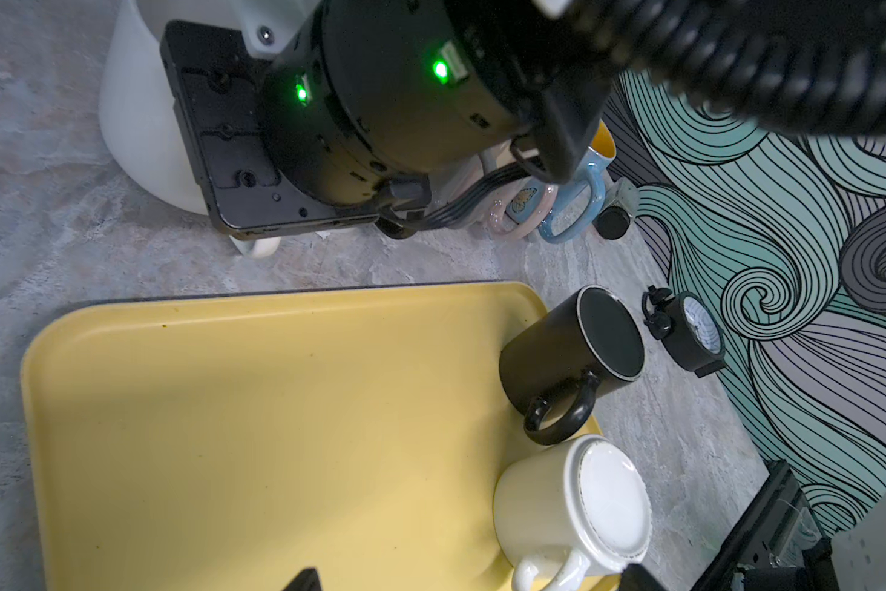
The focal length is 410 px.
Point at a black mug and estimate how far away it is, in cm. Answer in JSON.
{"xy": [577, 353], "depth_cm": 30.3}
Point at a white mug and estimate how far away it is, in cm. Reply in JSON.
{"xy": [143, 114], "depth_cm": 20.8}
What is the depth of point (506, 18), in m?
0.089
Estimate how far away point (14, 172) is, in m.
0.224
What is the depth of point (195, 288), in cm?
25.4
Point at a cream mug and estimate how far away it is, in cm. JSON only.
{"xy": [577, 511], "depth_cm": 25.0}
